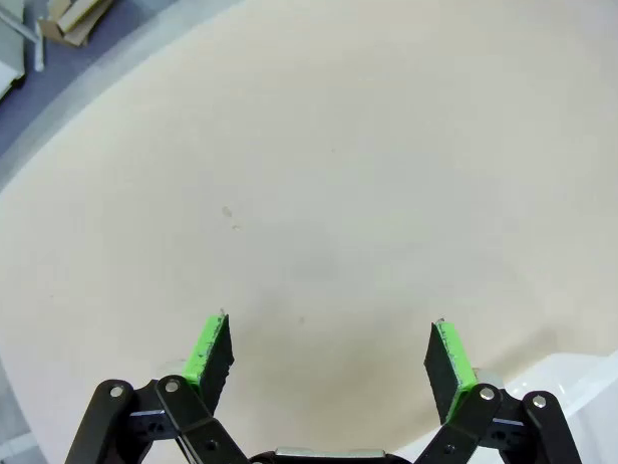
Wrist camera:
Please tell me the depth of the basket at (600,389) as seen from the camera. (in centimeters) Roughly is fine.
20
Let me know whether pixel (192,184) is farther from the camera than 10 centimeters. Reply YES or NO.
YES.
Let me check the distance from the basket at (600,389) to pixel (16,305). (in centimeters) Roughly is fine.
53
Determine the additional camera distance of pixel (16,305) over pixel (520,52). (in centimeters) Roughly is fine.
5
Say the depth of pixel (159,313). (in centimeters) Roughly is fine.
25
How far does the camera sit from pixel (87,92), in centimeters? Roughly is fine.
116
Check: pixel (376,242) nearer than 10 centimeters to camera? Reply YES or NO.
NO.
